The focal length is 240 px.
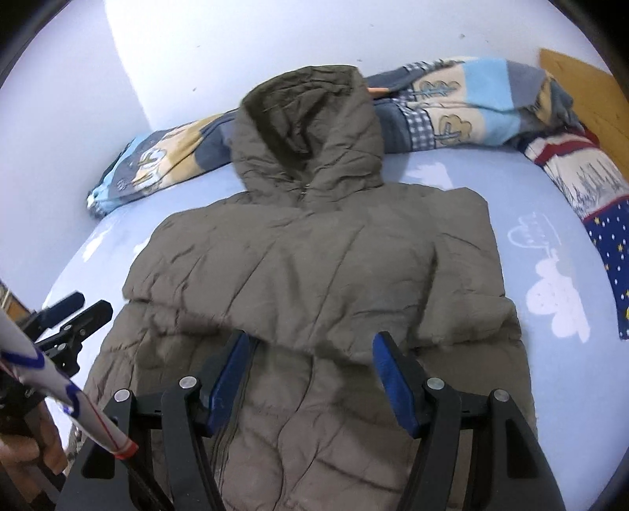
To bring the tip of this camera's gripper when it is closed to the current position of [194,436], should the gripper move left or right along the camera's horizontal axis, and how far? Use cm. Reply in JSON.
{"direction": "left", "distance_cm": 3.3}

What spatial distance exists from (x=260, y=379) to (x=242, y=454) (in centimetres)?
7.0

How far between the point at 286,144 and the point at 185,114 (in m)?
0.908

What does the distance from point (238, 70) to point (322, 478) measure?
120.3cm

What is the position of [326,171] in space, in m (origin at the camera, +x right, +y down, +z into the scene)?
(0.024, -0.150, 0.344)

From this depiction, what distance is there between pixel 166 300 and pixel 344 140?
0.327 m

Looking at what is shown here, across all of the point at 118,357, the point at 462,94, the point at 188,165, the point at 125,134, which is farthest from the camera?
the point at 125,134

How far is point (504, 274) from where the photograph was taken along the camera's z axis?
8.94 inches

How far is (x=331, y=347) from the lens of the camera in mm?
171

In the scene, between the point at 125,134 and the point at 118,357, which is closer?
the point at 118,357

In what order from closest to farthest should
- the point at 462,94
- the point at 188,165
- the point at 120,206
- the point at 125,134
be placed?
1. the point at 462,94
2. the point at 188,165
3. the point at 120,206
4. the point at 125,134

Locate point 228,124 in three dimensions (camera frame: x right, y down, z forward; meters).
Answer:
(-0.216, -0.388, 0.526)

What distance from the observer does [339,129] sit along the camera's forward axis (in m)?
0.327

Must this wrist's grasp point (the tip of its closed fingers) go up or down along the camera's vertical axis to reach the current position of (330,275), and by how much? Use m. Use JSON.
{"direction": "up", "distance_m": 0.033}

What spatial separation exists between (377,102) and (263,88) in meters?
0.296

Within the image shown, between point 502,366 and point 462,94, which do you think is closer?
point 502,366

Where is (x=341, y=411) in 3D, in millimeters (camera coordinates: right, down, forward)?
(23, 106, 160)

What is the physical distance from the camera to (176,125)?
3.093 feet

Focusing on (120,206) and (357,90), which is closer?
(357,90)

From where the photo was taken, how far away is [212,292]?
0.685ft

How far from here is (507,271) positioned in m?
0.228

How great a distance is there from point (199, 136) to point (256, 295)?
0.591 metres

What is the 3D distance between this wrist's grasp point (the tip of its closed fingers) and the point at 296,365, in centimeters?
7.9

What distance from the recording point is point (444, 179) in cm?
38.1

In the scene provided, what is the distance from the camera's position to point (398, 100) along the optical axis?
1.526 ft

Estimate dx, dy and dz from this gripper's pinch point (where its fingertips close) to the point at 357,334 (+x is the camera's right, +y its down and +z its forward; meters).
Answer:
(0.033, 0.009, 0.040)

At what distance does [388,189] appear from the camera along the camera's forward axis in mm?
339
